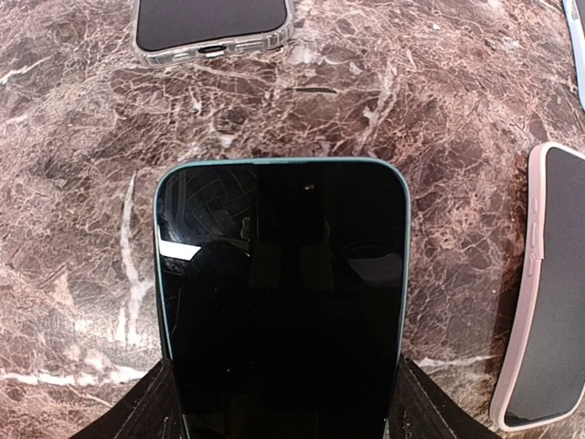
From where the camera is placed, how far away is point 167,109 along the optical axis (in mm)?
122

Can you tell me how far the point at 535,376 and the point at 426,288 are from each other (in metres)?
0.082

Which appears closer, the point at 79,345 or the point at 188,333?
the point at 188,333

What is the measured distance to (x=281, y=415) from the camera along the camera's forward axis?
0.087 m

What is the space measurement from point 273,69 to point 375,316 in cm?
10.6

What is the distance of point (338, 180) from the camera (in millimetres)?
81

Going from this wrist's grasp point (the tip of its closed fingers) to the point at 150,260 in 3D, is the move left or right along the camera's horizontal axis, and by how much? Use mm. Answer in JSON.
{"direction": "left", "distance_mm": 54}

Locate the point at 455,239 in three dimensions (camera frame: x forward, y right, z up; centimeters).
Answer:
(12.3, 7.5, -0.8)

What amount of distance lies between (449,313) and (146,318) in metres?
0.129

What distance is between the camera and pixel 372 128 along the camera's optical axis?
0.125m

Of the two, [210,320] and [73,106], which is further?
[73,106]

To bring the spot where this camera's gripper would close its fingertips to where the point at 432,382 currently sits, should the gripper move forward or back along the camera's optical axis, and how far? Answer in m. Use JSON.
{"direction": "back", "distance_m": 0.023}

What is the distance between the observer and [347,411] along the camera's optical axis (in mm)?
87

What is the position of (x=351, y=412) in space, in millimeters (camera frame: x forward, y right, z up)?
(87, 22, -62)

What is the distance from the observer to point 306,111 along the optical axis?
0.124 meters

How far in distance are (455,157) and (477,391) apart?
0.114 m

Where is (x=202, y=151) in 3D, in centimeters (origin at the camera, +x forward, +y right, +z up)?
(12.1, -3.3, 2.8)

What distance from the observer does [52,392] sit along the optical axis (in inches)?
4.35

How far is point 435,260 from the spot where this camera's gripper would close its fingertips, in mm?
78

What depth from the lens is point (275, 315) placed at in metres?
0.085

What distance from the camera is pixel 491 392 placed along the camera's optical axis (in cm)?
11.8

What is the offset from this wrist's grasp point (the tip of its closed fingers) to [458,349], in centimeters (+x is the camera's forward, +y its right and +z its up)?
(2.6, 7.9, -0.7)

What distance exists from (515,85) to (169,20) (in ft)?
0.595

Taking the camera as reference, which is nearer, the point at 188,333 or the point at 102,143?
the point at 188,333

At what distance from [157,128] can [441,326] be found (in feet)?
0.487
